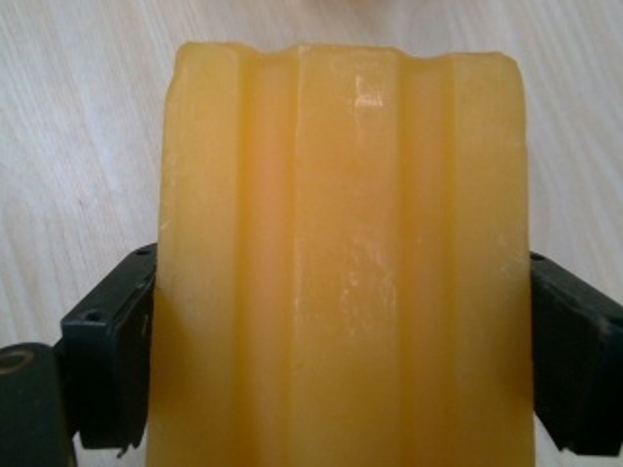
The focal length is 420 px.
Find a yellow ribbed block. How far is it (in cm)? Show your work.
Location: (343, 325)
Endpoints: (160, 255), (528, 255)
Span in pixels = 528 - 160 = 368 px
True span: about 6.7 cm
Depth = focal length * true span / span in pixels = 420 * 6.7 / 368 = 7.6 cm
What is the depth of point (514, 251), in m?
0.076
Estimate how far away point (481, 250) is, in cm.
7.6
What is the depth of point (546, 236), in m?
0.170
